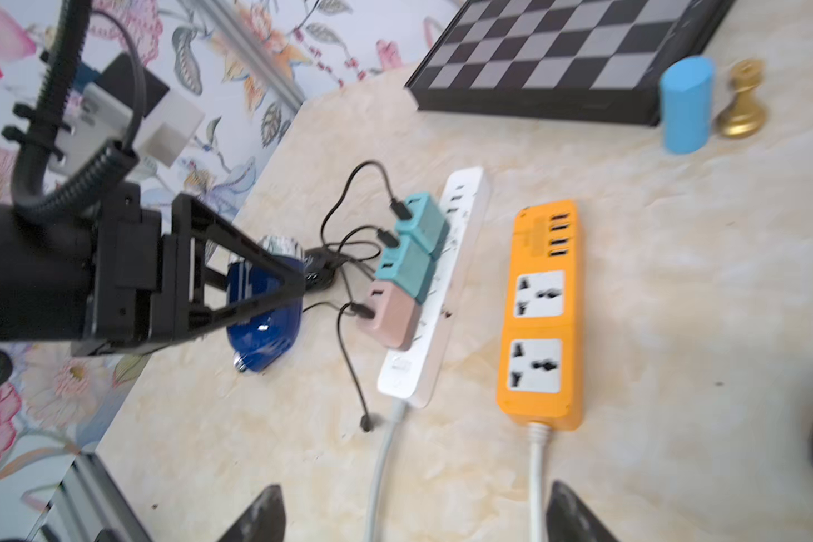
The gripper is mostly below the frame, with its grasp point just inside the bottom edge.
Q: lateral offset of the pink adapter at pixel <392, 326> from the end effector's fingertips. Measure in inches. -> 0.8 in to the left.
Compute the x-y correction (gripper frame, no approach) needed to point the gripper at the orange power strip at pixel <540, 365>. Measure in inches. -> 3.2 in to the right, 2.3 in down.
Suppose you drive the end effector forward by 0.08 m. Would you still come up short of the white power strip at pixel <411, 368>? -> Yes.
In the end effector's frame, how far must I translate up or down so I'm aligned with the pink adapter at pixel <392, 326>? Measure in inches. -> 2.4 in down.
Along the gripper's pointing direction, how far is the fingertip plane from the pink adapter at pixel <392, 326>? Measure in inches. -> 7.5 in.
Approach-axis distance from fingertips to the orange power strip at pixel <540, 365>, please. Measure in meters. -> 0.140 m.
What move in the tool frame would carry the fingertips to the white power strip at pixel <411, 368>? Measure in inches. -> 0.2 in to the left, 3.8 in down, 7.4 in forward.
